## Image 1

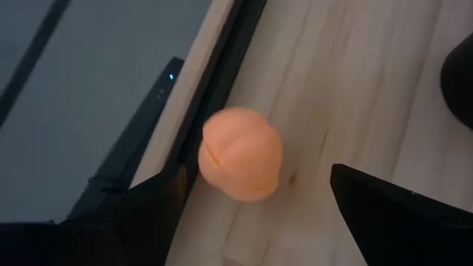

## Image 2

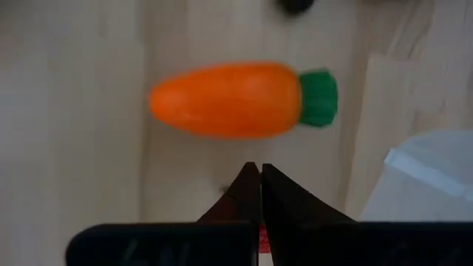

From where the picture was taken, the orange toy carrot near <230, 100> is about 0.103 meters away.
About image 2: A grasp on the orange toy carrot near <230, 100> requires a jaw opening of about 0.034 meters.
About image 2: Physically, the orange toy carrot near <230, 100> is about 0.088 meters in length.
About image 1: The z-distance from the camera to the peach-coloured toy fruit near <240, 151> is 0.128 meters.
